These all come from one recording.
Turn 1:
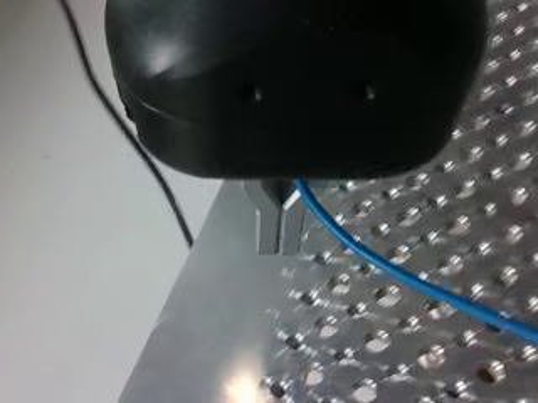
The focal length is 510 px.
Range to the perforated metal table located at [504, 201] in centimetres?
22.8
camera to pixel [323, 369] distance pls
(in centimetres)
19.9
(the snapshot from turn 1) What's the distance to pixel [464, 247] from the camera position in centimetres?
21.9
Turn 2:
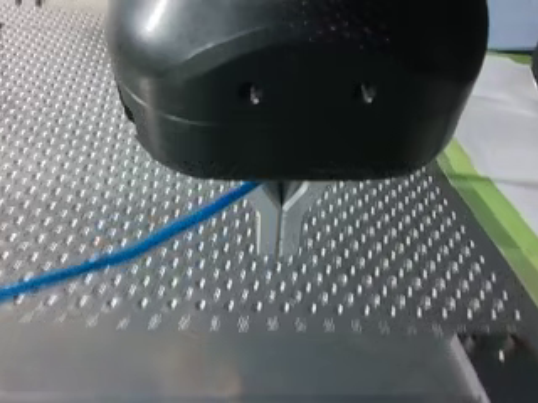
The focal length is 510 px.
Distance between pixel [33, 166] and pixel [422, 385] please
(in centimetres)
36.0
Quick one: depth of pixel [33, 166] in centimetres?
44.4
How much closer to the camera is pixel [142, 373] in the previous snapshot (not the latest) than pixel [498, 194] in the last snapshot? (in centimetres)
33.2
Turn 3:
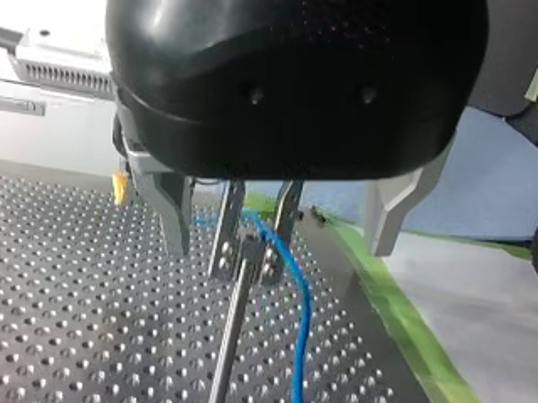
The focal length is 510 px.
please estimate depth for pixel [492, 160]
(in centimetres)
97.0
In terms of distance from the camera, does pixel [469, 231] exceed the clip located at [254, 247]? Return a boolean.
True
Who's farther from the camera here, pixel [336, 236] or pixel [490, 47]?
pixel [490, 47]
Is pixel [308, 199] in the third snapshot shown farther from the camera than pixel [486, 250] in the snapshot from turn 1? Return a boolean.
True
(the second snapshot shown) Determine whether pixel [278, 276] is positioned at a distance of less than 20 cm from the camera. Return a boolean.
False
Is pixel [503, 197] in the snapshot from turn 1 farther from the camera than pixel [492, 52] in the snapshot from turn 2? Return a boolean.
False
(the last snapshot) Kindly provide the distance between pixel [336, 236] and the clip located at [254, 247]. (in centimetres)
42.6
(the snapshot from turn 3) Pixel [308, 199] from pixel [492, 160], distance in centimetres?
39.5
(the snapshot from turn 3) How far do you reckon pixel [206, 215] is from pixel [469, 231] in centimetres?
42.3
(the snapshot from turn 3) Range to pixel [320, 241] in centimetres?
60.1
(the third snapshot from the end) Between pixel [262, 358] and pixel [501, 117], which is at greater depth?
pixel [501, 117]
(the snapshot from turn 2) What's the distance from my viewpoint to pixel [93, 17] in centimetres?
77.2
